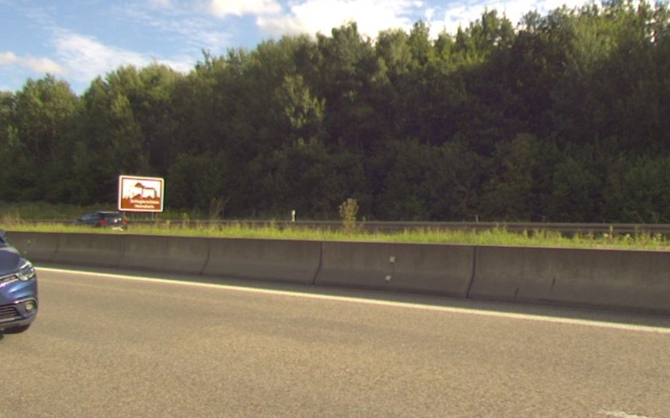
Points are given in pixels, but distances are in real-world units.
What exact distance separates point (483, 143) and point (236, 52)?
33096 millimetres

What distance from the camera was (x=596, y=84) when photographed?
161 ft

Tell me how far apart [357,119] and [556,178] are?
2068 centimetres

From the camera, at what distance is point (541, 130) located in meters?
56.5

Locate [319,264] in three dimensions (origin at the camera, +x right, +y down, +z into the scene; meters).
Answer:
(-0.28, 1.03, 14.57)

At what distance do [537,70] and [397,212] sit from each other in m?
15.4

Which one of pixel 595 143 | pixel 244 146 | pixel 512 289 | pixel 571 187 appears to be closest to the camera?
pixel 512 289

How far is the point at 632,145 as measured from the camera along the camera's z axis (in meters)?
48.0

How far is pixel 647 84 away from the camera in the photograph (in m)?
46.5

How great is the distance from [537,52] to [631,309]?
50.7 meters

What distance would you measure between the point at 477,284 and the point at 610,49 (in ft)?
136

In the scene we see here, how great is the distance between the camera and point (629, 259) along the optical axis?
10.3 meters

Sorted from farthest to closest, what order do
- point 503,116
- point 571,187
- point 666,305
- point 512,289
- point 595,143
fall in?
point 503,116 → point 595,143 → point 571,187 → point 512,289 → point 666,305

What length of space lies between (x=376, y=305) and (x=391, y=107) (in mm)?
57697

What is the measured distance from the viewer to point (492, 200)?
160ft

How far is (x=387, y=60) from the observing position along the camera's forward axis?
226ft

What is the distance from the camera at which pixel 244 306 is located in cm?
1199

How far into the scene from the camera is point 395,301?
1236cm

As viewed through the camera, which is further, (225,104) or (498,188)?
(225,104)

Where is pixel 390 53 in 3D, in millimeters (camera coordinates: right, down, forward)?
(5094, -13448, 68156)

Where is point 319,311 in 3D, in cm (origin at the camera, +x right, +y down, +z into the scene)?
(-20, 143, 1111)

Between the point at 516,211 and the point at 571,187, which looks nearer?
the point at 571,187

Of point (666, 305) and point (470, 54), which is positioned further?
point (470, 54)
